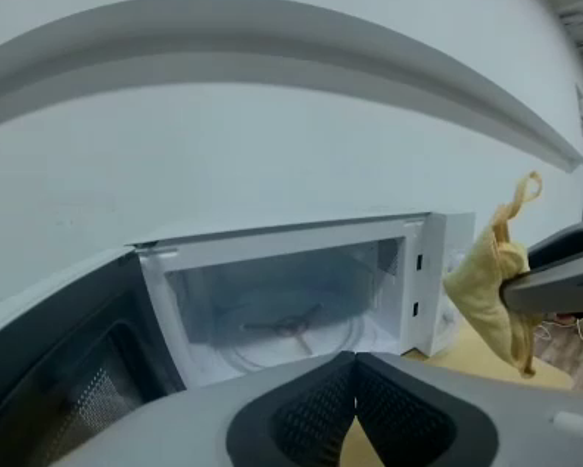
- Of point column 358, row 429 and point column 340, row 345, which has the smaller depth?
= point column 358, row 429
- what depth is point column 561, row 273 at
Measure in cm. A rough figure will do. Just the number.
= 7
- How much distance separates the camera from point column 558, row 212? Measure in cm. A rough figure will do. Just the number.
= 103
